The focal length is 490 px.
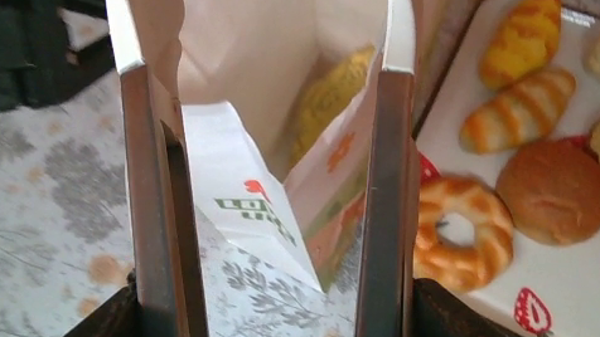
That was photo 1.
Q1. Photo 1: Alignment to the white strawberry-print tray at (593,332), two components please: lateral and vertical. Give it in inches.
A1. right by 10.8 / down by 10.2

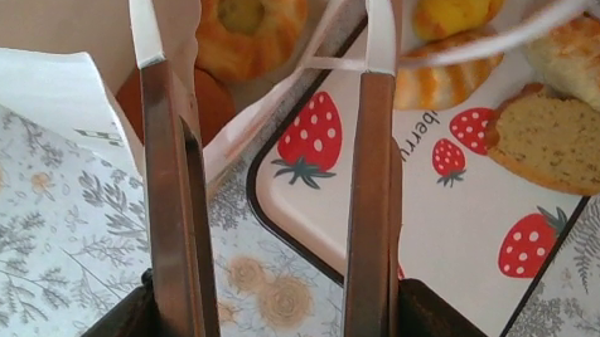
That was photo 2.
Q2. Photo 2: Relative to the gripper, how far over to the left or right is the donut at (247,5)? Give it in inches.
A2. left by 0.7

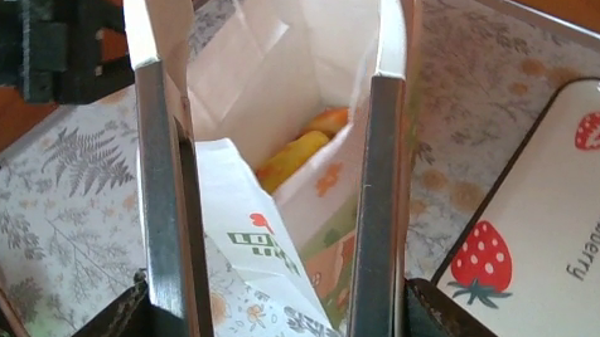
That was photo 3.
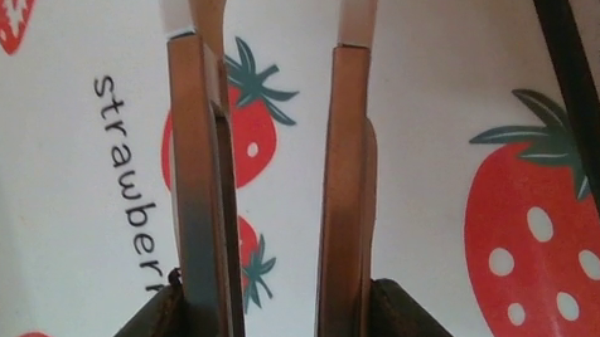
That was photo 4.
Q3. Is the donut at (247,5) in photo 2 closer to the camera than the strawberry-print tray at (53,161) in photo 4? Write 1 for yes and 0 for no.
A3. 0

